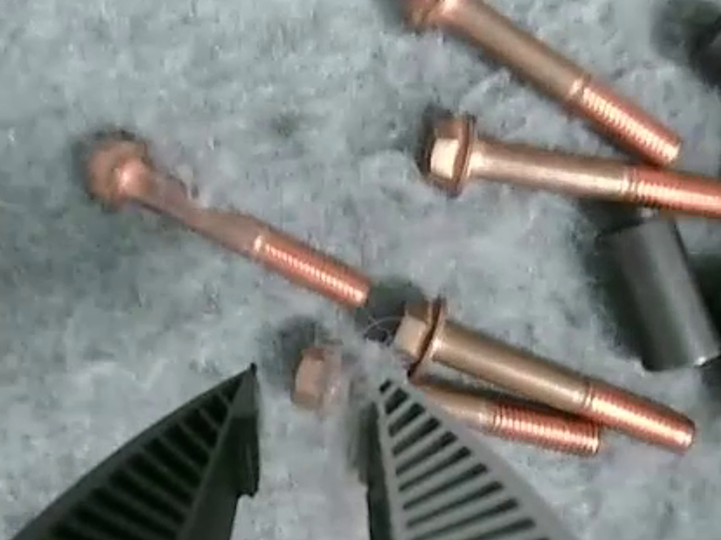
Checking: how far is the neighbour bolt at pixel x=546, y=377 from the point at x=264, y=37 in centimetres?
10.8cm
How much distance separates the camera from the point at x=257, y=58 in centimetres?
19.5cm
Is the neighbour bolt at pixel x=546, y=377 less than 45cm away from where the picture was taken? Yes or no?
yes
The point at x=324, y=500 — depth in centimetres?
19.3cm
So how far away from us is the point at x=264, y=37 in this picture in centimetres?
19.5cm
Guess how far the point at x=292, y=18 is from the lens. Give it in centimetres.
19.6cm
